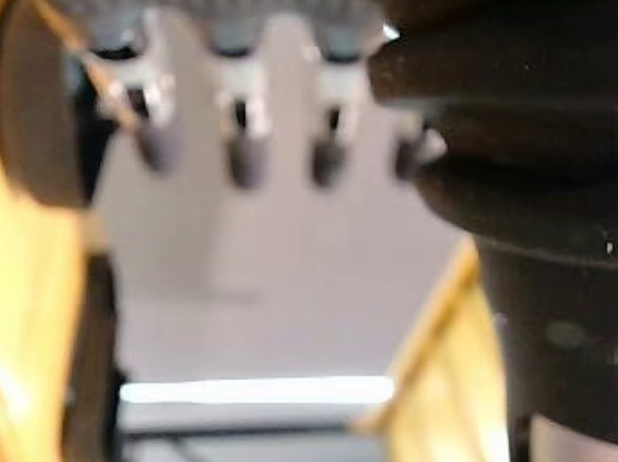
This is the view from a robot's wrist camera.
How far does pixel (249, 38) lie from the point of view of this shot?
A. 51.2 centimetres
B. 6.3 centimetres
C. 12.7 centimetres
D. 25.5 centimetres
C
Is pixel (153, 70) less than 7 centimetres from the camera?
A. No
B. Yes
A
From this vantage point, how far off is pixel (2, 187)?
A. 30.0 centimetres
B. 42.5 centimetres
A
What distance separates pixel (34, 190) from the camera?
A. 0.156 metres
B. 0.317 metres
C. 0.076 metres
B
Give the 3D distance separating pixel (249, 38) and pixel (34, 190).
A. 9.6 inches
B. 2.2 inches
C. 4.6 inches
A
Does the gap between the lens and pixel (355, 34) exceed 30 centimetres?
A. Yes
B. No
B
